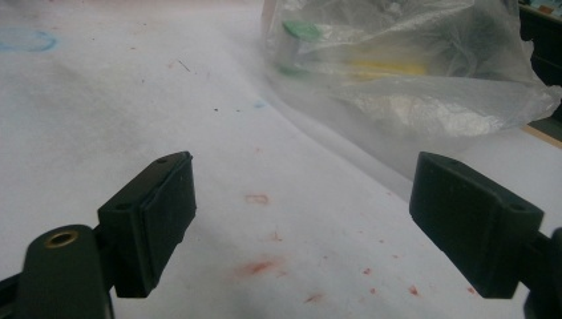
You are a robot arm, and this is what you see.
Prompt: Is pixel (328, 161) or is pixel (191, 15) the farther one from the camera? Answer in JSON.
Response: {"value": "pixel (191, 15)"}

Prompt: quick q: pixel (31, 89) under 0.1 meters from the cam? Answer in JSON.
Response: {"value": false}

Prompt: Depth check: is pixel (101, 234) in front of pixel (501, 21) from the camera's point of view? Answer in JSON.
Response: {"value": true}

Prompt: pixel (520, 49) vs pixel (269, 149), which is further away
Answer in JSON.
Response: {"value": "pixel (520, 49)"}

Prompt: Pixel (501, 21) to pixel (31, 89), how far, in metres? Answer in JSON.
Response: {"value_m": 0.419}

